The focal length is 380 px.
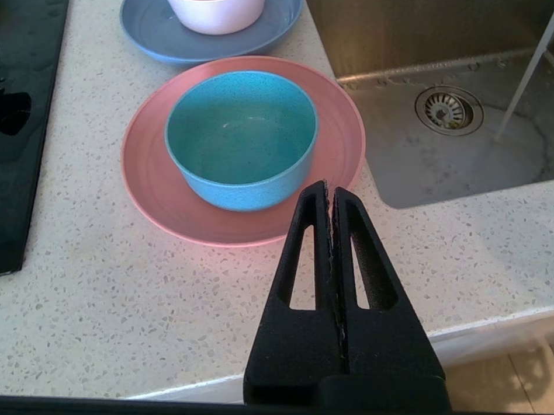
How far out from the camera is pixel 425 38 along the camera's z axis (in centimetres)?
65.9

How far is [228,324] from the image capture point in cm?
26.7

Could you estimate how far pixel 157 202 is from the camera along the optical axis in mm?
298

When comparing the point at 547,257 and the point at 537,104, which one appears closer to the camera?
the point at 547,257

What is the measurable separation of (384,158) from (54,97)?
0.458 metres

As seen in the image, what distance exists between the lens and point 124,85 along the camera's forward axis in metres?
0.393

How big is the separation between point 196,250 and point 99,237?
0.080 metres

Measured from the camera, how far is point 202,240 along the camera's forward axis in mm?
269

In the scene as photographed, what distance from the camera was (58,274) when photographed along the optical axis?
29.4cm

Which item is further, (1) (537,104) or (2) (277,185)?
(1) (537,104)

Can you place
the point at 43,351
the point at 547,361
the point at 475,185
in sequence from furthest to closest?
the point at 547,361, the point at 475,185, the point at 43,351

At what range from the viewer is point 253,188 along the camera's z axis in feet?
0.864

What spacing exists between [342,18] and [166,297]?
522mm

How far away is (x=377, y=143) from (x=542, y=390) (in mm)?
749

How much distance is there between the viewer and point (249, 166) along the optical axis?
12.68 inches

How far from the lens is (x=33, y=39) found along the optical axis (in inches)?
17.21

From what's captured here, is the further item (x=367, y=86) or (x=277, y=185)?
(x=367, y=86)

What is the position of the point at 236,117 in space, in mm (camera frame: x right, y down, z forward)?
(-35, -79, 337)

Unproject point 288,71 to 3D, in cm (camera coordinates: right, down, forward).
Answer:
(1.2, -12.9, 36.3)

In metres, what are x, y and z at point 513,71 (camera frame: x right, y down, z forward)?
(0.443, -0.255, 0.696)

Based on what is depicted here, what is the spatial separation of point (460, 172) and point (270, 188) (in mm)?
436

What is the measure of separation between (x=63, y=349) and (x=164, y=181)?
0.460ft

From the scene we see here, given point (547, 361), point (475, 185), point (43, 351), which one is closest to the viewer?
point (43, 351)
